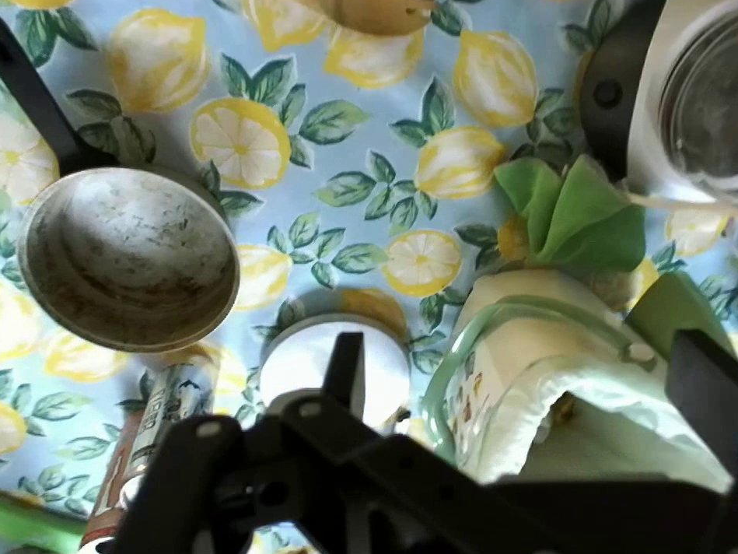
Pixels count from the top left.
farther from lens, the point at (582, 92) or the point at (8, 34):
The point at (582, 92).
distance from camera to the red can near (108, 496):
50.2cm.
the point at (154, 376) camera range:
58.3cm.
